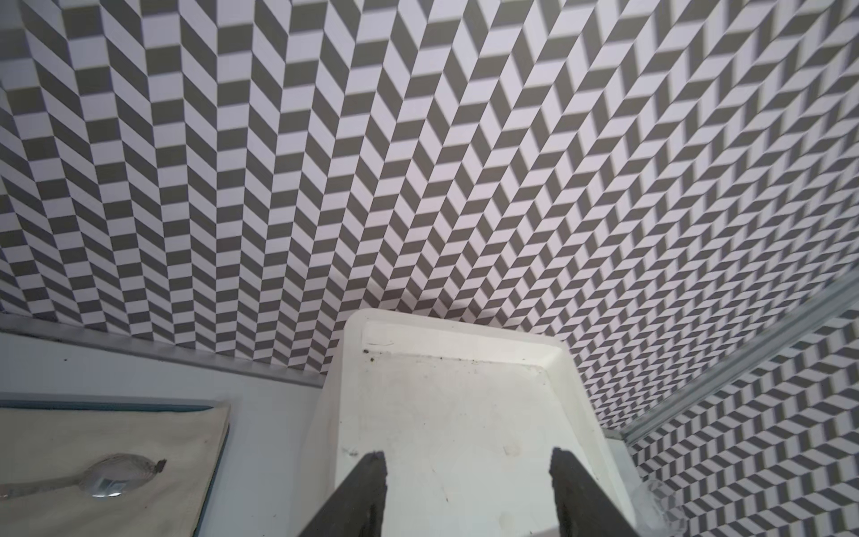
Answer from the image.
Would you say the spoon is left or right of the gripper? Reply in plain English. Left for the spoon.
how much further forward from fingertips to the spoon
A rough figure will do. Reply in plain English. About 14 cm.
